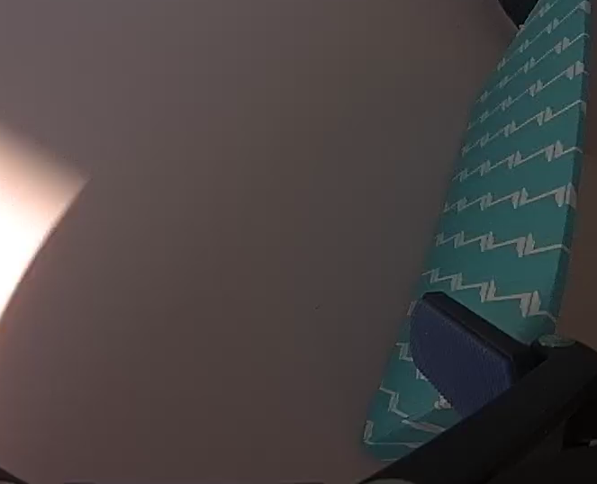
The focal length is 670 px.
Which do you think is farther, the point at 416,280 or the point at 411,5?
the point at 411,5

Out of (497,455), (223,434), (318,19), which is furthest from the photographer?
(318,19)

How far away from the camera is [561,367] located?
0.098 m

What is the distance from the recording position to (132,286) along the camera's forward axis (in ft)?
0.818

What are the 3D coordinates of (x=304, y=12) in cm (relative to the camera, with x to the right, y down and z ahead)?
(0.5, -11.9, 33.7)

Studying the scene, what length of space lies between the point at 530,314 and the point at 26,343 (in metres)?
0.171

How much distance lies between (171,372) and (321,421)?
2.30 inches

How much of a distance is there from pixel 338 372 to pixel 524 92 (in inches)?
5.05

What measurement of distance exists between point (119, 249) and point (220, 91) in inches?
3.60

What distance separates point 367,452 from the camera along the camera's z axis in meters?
0.244

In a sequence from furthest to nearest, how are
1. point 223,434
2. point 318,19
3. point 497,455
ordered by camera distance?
point 318,19
point 223,434
point 497,455

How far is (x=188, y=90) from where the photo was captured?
0.295 m

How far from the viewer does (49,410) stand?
22.1 cm

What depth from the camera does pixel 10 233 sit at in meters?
0.245

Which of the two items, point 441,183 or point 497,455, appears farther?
point 441,183

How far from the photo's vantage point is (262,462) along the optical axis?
0.766ft

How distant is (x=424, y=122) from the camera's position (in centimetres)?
32.2

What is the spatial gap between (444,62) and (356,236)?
12.3cm

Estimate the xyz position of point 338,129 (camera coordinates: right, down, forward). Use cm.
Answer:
(1.9, -5.1, 30.7)

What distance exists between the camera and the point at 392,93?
0.326 m

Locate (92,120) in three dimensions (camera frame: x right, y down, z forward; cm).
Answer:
(-8.8, -5.2, 27.6)

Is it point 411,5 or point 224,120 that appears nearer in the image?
point 224,120

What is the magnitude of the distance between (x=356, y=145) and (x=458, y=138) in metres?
0.057
